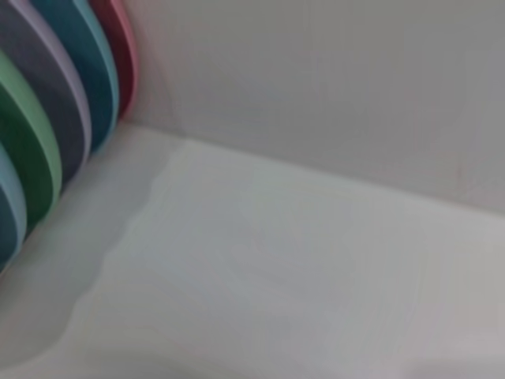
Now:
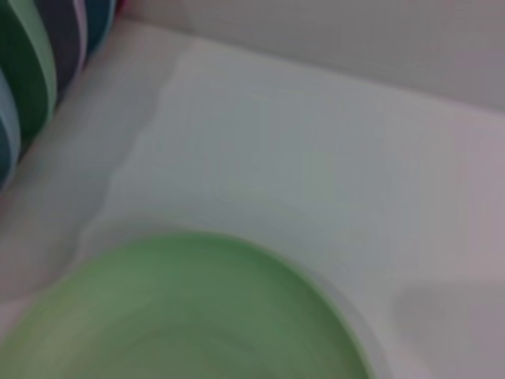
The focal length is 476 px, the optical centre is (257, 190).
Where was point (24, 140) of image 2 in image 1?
[30, 223]
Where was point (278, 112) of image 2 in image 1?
[256, 203]
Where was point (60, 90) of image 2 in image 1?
[64, 182]
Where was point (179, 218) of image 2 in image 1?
[162, 298]
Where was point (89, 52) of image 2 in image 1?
[92, 151]
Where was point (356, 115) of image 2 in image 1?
[325, 207]
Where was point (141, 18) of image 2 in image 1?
[140, 121]
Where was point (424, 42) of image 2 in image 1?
[380, 147]
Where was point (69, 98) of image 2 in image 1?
[70, 189]
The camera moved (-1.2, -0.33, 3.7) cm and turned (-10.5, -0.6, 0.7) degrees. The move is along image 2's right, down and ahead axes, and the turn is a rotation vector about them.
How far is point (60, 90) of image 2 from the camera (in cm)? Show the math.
In image 1: (64, 182)
Lens distortion: small
Corrected for the turn = (64, 182) rotated by (10.5, 0.6, -0.7) degrees = (65, 96)
Shift in y = 96 - 90 = 6 px, too small to triangulate
Depth ≈ 29.8 cm
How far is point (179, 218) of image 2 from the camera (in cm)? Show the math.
In image 1: (162, 298)
Lens distortion: small
Corrected for the turn = (162, 298) rotated by (10.5, 0.6, -0.7) degrees = (170, 210)
Shift in x = 170 - 179 = -9 px, too small to triangulate
Depth ≈ 29.0 cm
